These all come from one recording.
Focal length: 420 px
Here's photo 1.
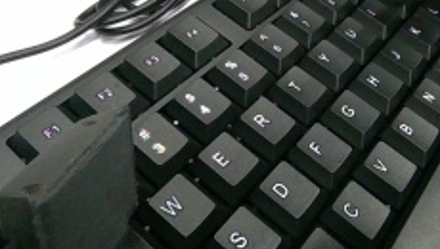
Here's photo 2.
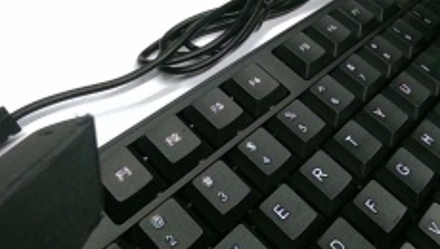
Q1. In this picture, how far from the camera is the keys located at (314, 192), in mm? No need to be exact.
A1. 130 millimetres

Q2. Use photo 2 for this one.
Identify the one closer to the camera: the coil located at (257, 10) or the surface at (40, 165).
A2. the surface at (40, 165)

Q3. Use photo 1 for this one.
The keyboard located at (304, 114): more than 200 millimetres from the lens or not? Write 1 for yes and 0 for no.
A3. 0

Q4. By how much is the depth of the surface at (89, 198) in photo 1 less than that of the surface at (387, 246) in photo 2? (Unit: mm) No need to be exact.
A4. 51 millimetres

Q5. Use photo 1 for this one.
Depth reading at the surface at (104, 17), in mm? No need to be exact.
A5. 164 millimetres

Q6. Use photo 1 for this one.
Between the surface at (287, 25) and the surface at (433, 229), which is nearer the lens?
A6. the surface at (433, 229)

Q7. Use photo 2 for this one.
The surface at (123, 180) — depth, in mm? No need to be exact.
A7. 125 millimetres

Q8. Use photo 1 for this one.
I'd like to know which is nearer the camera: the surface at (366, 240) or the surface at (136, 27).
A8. the surface at (366, 240)

